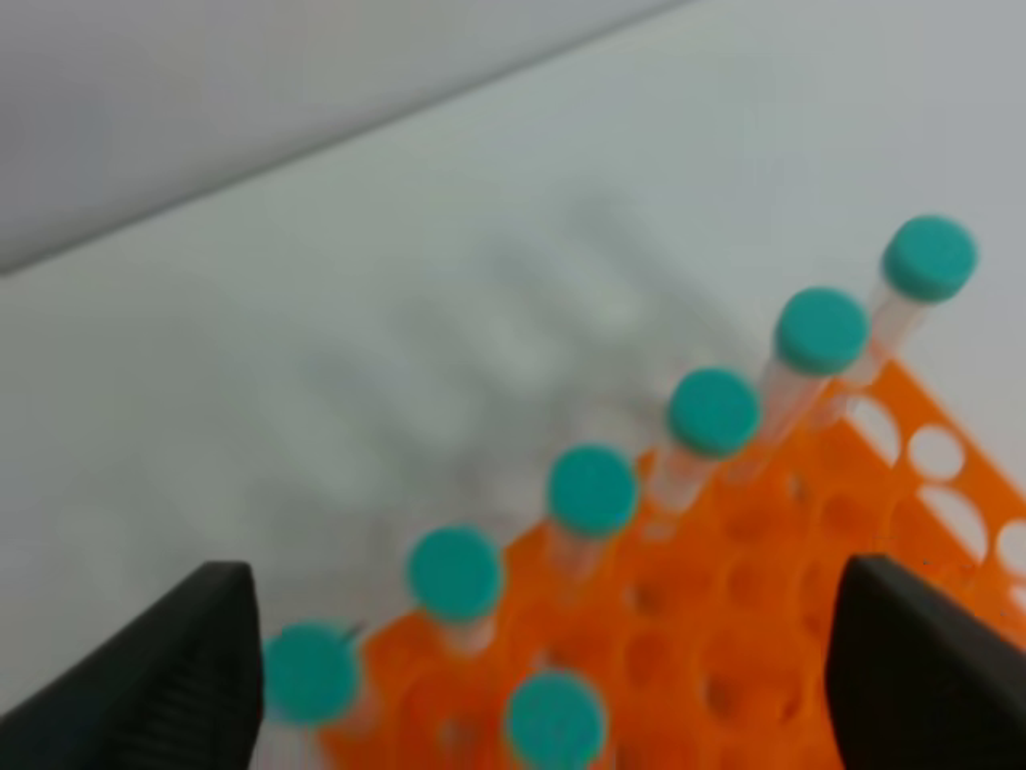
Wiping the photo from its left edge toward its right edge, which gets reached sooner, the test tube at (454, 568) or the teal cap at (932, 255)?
the test tube
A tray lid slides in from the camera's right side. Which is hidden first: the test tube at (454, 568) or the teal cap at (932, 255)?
the teal cap
